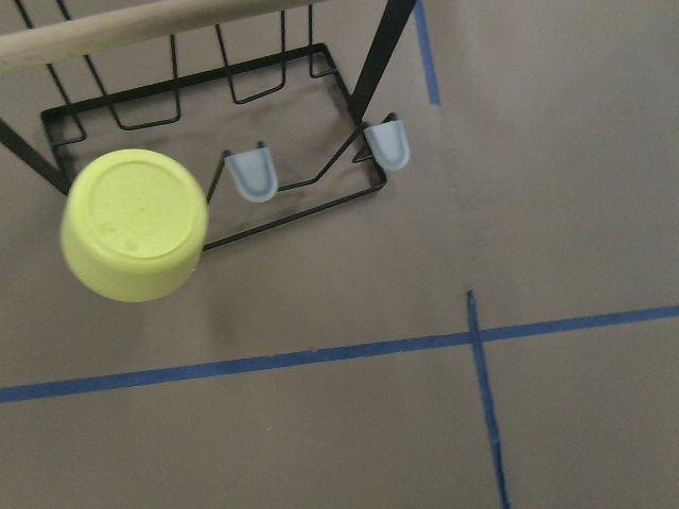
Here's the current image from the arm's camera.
What depth would a depth sensor at the camera report for the point at (617, 478) (mm)? Tell me briefly.
440 mm from the camera.

Given the point at (326, 402) and the point at (553, 174), return the one closer to the camera. Tell me briefly.
The point at (326, 402).

Determine the distance from the point at (425, 17) to the point at (417, 418). In mm, please. Tell me briefly.
It's about 376 mm.

